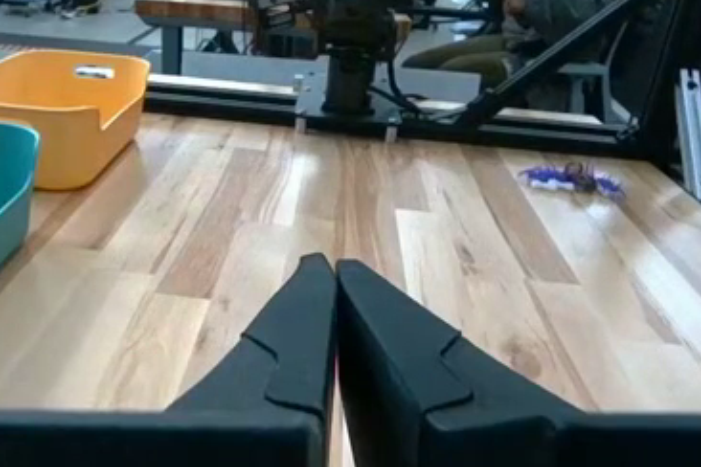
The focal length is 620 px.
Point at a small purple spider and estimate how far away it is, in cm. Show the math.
Location: (579, 178)
Opposite edges: (528, 170), (619, 184)
Size in pixels = √((619 − 528)² + (184 − 170)²) = 92 px
Actual size ≈ 9.3 cm
Depth = focal length × actual size ÷ size in pixels = 620 × 9.3 ÷ 92 = 62.7 cm
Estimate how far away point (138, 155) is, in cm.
62.8
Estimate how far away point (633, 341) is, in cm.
39.6
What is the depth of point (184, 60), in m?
1.74
